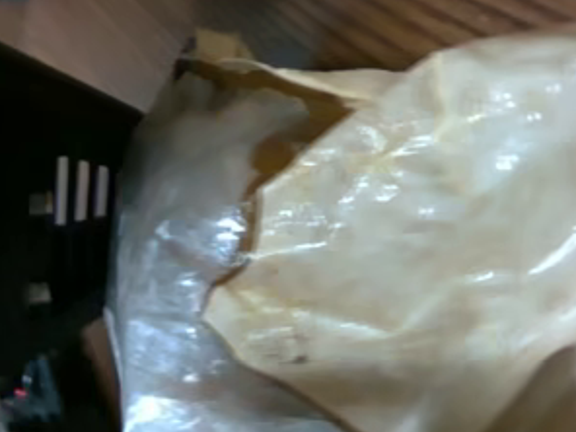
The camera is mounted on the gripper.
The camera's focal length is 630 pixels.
Which is the far one, point (314, 24) or point (434, 185)?
A. point (314, 24) B. point (434, 185)
=> A.
Find the depth of point (28, 0).
A. 77.4 cm B. 148.3 cm C. 284.2 cm D. 40.4 cm
=> D.
Checking: how far is point (454, 359) from my camera right now?
A. 10.5 cm B. 15.2 cm C. 22.1 cm
=> A.
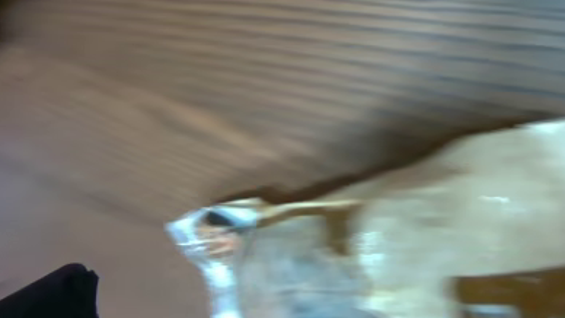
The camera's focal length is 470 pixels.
Which is the far one, point (487, 92) or point (85, 199)?
A. point (85, 199) B. point (487, 92)
=> A.
Find the depth of point (34, 307).
A. 8.0 cm B. 16.5 cm
=> A.
Checking: how far is point (277, 202) from my camera right now?
A. 17.0 cm B. 26.6 cm
=> B.
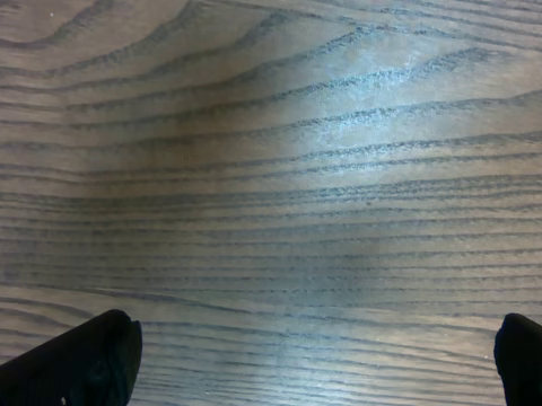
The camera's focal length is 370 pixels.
Find the depth of point (194, 308).
A. 16.7 cm B. 27.4 cm
=> A.
Checking: how far is point (314, 283) from my camera right now?
A. 16.3 cm B. 8.5 cm
=> A.
